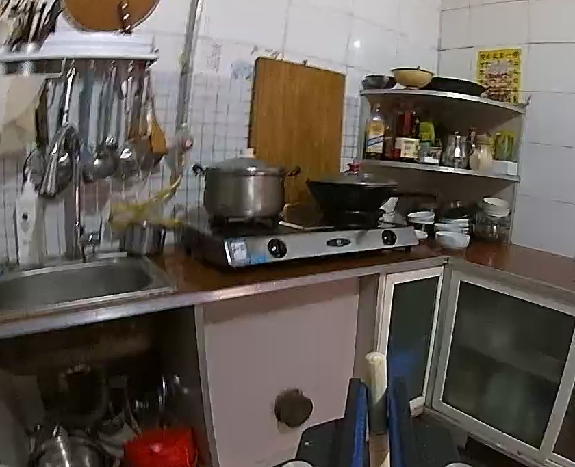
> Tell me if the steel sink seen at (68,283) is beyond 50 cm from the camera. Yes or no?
yes
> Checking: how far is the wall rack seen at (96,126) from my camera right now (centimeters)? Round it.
It's 122 cm away.
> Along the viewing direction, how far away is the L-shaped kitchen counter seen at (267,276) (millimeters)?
I'd estimate 1054 mm.
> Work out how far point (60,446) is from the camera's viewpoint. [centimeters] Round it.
That's 99 cm.
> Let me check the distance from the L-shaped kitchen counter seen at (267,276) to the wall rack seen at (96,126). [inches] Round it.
The distance is about 29 in.
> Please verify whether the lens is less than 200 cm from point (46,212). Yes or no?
yes
